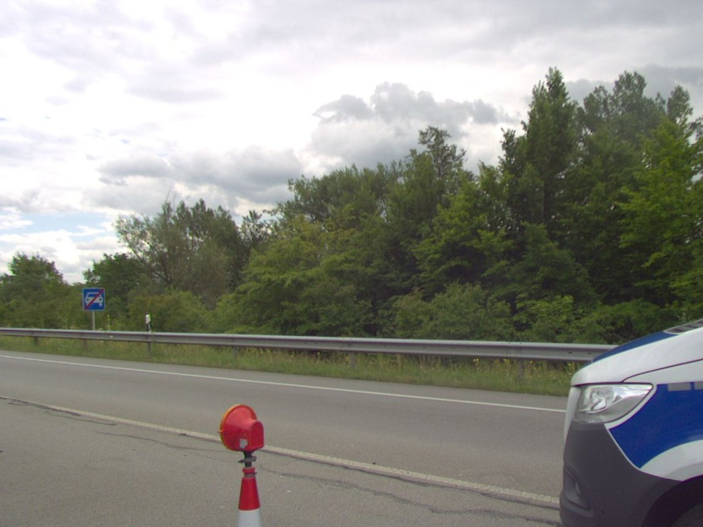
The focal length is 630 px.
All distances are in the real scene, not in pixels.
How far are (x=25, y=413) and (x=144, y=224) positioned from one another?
42778 mm

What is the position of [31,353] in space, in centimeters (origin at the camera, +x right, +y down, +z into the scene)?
(-1123, 312, 2252)

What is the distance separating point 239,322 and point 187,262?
2989 centimetres

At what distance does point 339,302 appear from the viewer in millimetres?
19371

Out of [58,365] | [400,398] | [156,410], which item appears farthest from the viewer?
[58,365]

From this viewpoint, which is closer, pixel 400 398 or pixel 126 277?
pixel 400 398

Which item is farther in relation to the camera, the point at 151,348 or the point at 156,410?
the point at 151,348

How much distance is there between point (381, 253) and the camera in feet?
71.7

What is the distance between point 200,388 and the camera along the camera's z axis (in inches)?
468

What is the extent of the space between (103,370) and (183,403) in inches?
268

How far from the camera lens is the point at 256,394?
36.0ft

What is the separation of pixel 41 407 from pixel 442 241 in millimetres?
11810

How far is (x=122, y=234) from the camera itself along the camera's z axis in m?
51.6

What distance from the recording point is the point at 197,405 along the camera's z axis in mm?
9736

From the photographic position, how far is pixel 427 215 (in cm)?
2233

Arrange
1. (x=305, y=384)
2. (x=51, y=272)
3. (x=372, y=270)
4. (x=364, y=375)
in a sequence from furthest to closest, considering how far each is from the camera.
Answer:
(x=51, y=272) → (x=372, y=270) → (x=364, y=375) → (x=305, y=384)

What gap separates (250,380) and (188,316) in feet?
44.9

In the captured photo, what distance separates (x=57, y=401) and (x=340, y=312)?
9.98 meters

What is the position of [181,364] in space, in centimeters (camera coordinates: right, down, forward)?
(-443, 256, 1653)

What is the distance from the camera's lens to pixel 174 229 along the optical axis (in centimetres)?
5140

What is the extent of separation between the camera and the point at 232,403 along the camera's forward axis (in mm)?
9778

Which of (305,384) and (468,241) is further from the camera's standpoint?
(468,241)

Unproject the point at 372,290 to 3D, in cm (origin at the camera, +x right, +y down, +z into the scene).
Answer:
(74, 88, 2146)
